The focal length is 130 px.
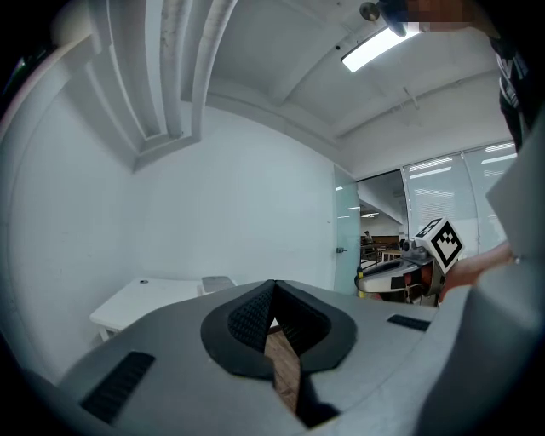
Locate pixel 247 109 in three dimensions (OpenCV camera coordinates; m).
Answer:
(-0.362, -1.528, 1.478)

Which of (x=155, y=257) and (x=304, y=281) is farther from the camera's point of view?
(x=304, y=281)

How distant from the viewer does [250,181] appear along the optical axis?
1274 mm

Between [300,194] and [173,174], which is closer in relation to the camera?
[173,174]

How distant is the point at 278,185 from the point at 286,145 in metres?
0.61

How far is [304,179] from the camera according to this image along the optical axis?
1.65 meters

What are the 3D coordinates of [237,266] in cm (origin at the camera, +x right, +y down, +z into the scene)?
(-33.4, 45.2, 112.9)

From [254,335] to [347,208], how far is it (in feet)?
7.66

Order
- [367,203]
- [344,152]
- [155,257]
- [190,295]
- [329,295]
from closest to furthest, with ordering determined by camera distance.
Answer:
1. [329,295]
2. [190,295]
3. [155,257]
4. [344,152]
5. [367,203]

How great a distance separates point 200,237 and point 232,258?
338 millimetres

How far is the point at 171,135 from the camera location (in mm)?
895

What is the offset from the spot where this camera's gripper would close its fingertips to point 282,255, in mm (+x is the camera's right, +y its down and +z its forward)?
(93, 359, 1267)

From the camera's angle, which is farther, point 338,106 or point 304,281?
point 338,106

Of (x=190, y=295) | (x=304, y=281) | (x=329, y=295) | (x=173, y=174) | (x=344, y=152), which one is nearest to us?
(x=329, y=295)

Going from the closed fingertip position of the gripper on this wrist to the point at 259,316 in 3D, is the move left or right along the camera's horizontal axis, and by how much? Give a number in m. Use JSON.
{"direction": "left", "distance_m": 0.018}

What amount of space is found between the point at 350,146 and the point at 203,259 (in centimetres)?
333.9

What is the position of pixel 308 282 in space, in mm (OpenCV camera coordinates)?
(459, 837, 1526)

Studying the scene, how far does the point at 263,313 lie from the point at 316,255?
1.71 metres

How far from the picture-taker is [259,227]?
1277 mm

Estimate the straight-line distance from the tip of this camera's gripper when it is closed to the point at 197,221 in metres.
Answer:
1.11

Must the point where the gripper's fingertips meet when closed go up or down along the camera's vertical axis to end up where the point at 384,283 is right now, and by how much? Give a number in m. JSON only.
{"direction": "down", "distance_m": 0.049}

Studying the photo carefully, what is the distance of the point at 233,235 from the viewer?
1.15 metres

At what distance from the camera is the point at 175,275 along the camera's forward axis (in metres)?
0.86

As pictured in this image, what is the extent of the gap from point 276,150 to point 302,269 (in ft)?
4.94

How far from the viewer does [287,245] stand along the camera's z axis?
1419mm

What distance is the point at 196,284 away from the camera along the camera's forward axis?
2.725 feet

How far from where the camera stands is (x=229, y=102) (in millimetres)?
1337
